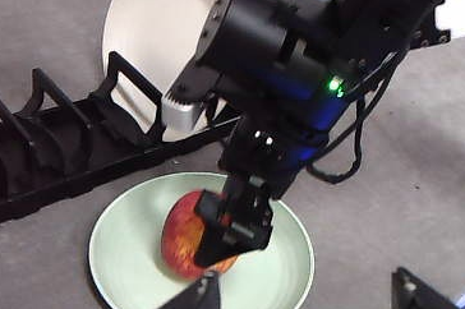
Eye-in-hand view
In the wrist camera view, aligning the jaws with the plate @ (x=273, y=292) takes a move of 3.0 centimeters left and 21.9 centimeters down.
To be level with the plate @ (x=273, y=292), the gripper must still advance 34.4 centimeters.
